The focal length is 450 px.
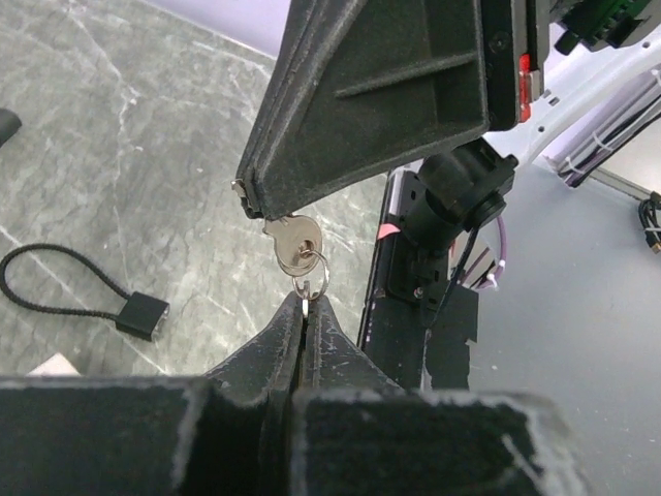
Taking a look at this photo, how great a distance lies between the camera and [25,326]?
1.126 ft

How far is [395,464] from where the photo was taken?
31mm

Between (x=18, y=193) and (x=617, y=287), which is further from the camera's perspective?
(x=617, y=287)

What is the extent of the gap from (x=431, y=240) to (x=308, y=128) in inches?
16.05

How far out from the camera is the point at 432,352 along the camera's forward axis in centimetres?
45.0

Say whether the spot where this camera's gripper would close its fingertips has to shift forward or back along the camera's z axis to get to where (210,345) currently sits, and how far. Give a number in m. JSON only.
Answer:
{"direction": "forward", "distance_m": 0.235}

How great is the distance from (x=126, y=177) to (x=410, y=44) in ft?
1.29

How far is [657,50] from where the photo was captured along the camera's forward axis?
15.15 inches

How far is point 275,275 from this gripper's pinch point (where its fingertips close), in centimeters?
30.0

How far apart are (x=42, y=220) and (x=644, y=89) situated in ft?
2.46

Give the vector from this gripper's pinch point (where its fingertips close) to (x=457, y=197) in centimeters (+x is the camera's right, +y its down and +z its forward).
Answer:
(12.8, -6.6, 27.7)

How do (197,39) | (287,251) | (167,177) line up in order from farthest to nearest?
(197,39), (167,177), (287,251)

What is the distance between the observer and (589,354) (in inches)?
20.76

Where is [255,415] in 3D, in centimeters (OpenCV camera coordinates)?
(-0.7, 1.6, 4.3)

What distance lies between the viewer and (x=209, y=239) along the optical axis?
17.44 inches

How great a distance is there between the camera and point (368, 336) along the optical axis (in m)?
0.44

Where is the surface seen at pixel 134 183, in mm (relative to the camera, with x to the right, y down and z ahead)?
(-199, -65, 450)

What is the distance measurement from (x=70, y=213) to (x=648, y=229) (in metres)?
0.81

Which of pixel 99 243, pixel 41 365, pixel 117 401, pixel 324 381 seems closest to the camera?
pixel 117 401

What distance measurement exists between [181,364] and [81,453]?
0.36 m

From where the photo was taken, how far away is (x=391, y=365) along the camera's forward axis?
430mm

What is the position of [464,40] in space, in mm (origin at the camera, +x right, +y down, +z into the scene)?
(40, -62, 133)

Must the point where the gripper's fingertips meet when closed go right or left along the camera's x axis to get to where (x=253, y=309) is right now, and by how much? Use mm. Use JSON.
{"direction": "left", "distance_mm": 65}

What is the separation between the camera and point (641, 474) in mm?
456

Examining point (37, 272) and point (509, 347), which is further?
point (509, 347)

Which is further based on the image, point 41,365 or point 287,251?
point 41,365

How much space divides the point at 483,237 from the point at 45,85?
545 millimetres
